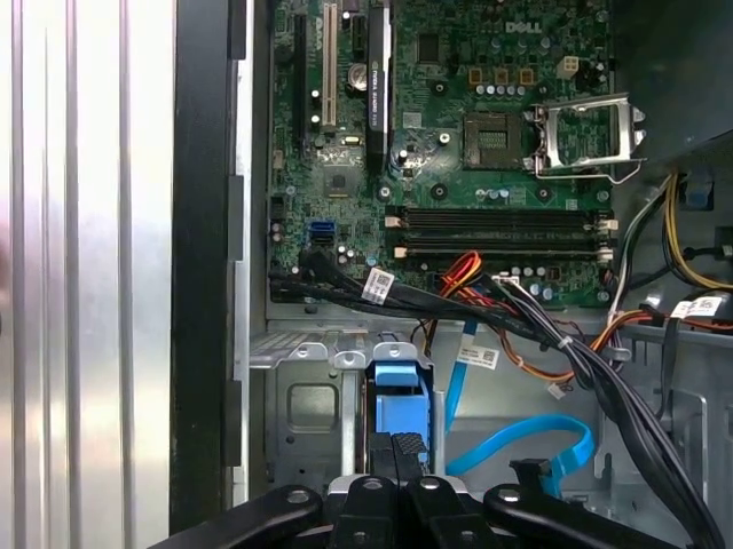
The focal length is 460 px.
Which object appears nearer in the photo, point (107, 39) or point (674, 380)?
point (674, 380)

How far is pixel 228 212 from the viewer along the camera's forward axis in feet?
0.548

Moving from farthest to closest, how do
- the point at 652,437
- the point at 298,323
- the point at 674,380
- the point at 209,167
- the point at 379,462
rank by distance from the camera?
the point at 298,323, the point at 674,380, the point at 652,437, the point at 209,167, the point at 379,462

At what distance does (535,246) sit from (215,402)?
0.781ft

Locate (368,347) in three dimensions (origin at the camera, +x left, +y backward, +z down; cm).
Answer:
(-0.2, -19.8, 2.9)

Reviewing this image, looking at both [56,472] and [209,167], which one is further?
[56,472]

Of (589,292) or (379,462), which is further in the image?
(589,292)

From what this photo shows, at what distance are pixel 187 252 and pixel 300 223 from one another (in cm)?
16.1

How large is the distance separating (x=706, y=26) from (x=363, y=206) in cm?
22.2

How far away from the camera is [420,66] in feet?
1.069

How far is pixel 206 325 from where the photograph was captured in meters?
0.163

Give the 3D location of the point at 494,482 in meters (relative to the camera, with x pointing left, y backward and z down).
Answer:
(-0.097, -0.336, 0.151)

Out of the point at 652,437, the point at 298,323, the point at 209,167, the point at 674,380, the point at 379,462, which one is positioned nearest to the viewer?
the point at 379,462

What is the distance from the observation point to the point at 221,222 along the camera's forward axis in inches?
6.45

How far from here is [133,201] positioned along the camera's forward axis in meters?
0.339

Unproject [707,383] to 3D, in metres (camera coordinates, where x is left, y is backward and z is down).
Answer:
(-0.180, -0.235, 0.055)

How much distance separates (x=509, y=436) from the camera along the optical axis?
22.9 centimetres

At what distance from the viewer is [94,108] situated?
338 millimetres

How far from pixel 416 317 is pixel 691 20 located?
0.236 meters

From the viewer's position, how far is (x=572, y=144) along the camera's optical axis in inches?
12.80

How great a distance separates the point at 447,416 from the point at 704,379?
137mm

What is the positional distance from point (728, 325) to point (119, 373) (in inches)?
15.23

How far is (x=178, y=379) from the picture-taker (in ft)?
0.531
